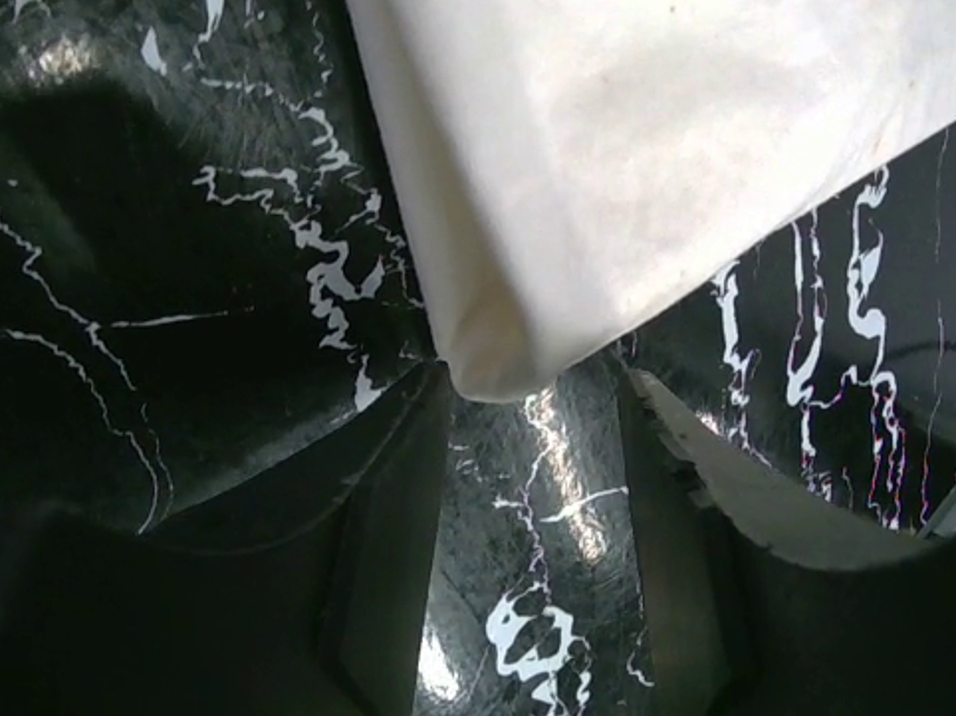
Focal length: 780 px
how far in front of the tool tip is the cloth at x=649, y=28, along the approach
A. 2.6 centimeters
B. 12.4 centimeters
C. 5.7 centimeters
C. 5.7 centimeters
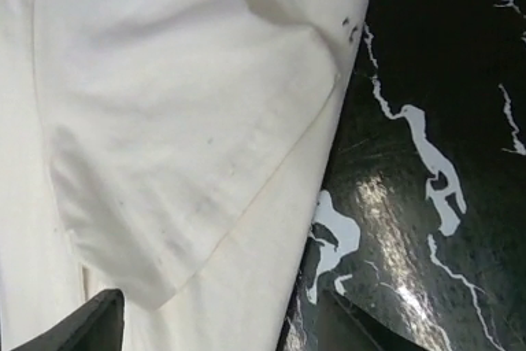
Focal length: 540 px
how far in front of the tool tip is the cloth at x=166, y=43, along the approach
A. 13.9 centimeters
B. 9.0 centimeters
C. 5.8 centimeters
A. 13.9 centimeters
